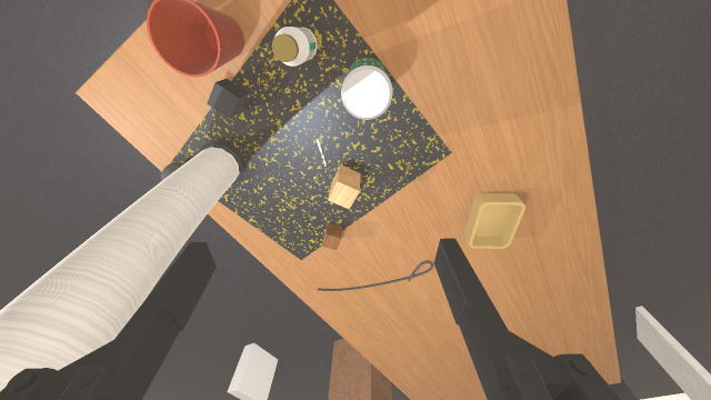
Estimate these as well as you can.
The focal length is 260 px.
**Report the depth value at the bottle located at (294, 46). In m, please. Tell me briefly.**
Along the camera's viewing axis, the bottle located at (294, 46) is 0.318 m out.

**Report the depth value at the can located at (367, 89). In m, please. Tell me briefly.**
Along the camera's viewing axis, the can located at (367, 89) is 0.329 m out.

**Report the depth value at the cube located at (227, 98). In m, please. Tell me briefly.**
Along the camera's viewing axis, the cube located at (227, 98) is 0.421 m out.

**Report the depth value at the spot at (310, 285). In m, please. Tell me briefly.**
Along the camera's viewing axis, the spot at (310, 285) is 0.725 m out.

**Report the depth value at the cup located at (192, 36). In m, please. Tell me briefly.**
Along the camera's viewing axis, the cup located at (192, 36) is 0.380 m out.

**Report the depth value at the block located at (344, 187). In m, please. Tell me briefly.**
Along the camera's viewing axis, the block located at (344, 187) is 0.469 m out.

